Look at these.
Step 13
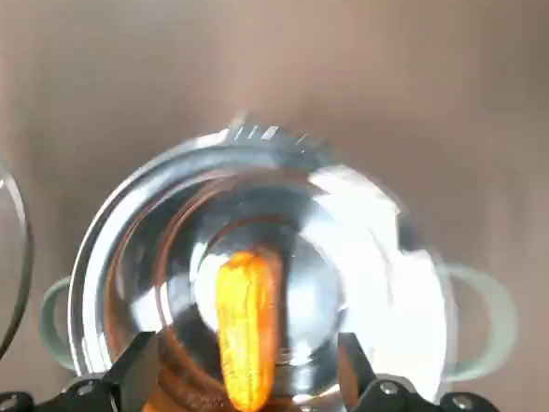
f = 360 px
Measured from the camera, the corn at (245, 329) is 269 millimetres away.
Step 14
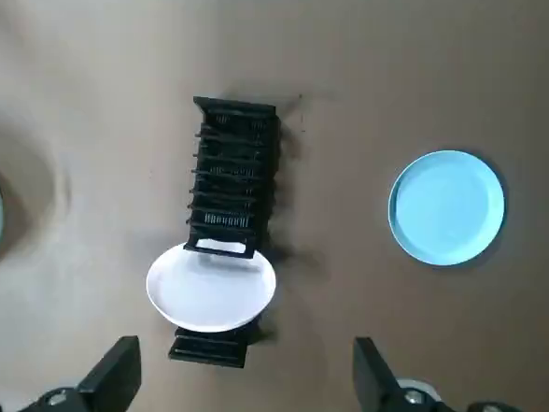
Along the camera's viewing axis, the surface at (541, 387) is 618 millimetres out.
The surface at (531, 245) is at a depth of 599 millimetres.
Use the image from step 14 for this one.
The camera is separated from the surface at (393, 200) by 596 millimetres.
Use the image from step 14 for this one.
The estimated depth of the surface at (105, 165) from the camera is 602 millimetres.
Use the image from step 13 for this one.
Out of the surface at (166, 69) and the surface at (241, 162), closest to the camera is the surface at (241, 162).
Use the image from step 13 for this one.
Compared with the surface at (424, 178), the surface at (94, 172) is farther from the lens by 50 millimetres.
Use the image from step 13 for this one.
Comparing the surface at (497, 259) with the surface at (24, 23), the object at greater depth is the surface at (24, 23).
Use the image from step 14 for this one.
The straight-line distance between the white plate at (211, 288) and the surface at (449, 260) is 388 millimetres.
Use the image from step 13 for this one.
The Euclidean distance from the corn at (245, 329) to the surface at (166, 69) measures 261 millimetres.
